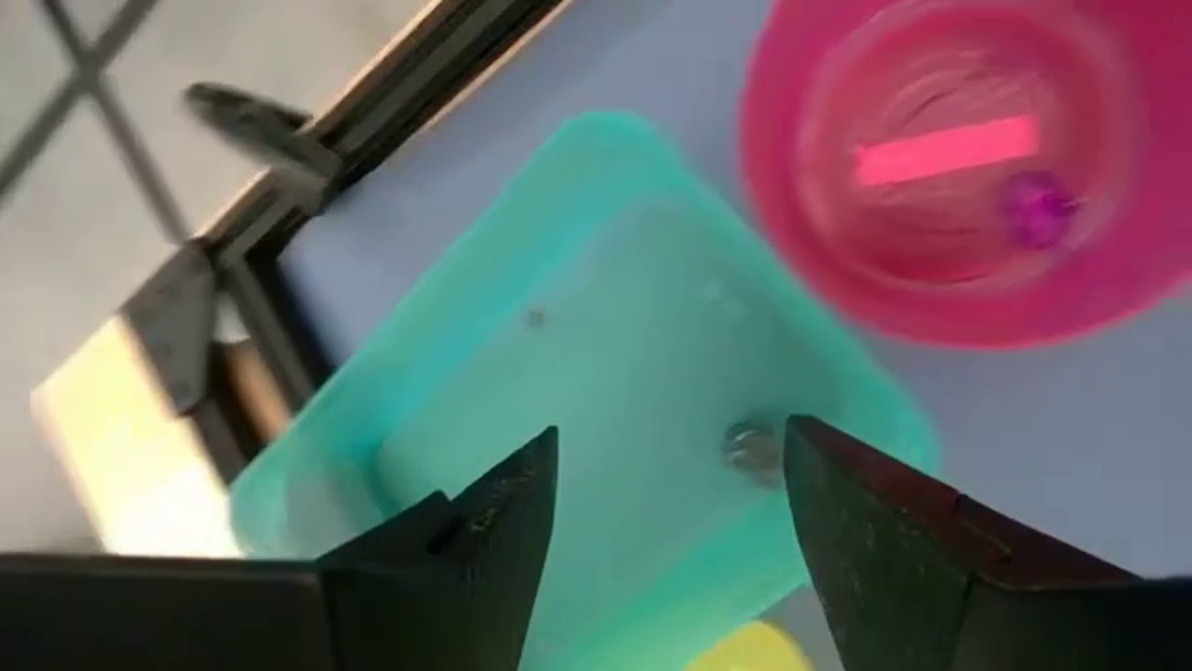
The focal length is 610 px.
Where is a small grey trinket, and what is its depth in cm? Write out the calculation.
Location: (749, 448)
Opposite edges: (752, 418), (752, 478)
Size in pixels = 478 - 418 = 60 px
Actual size ≈ 2.1 cm
Depth = focal length × actual size / size in pixels = 610 × 2.1 / 60 = 21.4 cm
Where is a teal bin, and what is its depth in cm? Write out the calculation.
Location: (557, 390)
Opposite edges: (408, 295), (727, 632)
Size in pixels = √((727 - 408)² + (632 - 295)²) = 464 px
Actual size ≈ 16.5 cm
Depth = focal length × actual size / size in pixels = 610 × 16.5 / 464 = 21.7 cm
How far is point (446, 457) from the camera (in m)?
0.251
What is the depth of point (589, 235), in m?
0.225
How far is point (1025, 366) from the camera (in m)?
0.185
